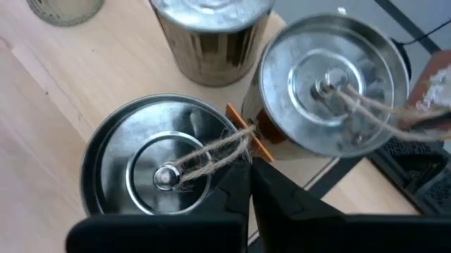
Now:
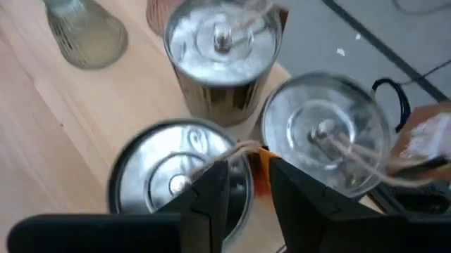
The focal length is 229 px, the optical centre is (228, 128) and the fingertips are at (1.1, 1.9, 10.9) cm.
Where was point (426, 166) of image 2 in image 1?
[446, 117]
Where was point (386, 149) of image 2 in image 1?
[399, 101]
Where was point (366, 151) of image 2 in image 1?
[376, 104]
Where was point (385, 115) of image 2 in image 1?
[400, 62]
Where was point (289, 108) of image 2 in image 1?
[290, 59]
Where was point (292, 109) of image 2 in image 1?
[294, 59]
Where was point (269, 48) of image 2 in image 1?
out of view
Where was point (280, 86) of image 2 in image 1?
[279, 33]
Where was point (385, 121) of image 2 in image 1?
[399, 70]
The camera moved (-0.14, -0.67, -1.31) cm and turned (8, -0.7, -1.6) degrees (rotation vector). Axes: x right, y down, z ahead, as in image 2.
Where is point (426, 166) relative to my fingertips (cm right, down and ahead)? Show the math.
Same point in image 1: (446, 117)
Lens distortion: small
With the camera's turn undone = (446, 117) rotated by (-8, 0.7, 1.6) degrees = (452, 155)
Parallax in x = 452 - 426 = 26 px
Pixels from centre = 452 - 228 = 224 px
Depth = (focal length * move right - pixels from centre * move ahead) / parallax = (229 * (-0.14) - 224 * (-1.31)) / 26 = (-32.06 - (-293.44)) / 26 = 261.38 / 26 = 10.1 cm
Right of the camera ≈ 8.9 cm
Down from the camera ≈ 1.7 cm
From the fingertips = (right, down, depth) - fingertips = (8.9, 1.7, 10.1) - (1.1, 1.9, 10.9) = (7.8, -0.2, -0.8) cm
Is that point where the fingertips would close? no
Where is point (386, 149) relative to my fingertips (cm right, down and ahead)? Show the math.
Same point in image 1: (399, 101)
Lens distortion: small
With the camera's turn undone = (399, 101) rotated by (-8, 0.7, 1.6) degrees = (403, 138)
Parallax in x = 403 - 386 = 17 px
Pixels from centre = 403 - 228 = 175 px
Depth = (focal length * move right - pixels from centre * move ahead) / parallax = (229 * (-0.14) - 175 * (-1.31)) / 17 = (-32.06 - (-229.25)) / 17 = 197.19 / 17 = 11.6 cm
Right of the camera = (x - centre x) * depth / focal length = (386 - 228) * 11.6 / 229 = 8.0 cm
Down from the camera = (y - centre y) * depth / focal length = (149 - 128) * 11.6 / 229 = 1.1 cm
From the fingertips = (right, down, depth) - fingertips = (8.0, 1.1, 11.6) - (1.1, 1.9, 10.9) = (6.9, -0.8, 0.7) cm
Is that point where the fingertips would close? no
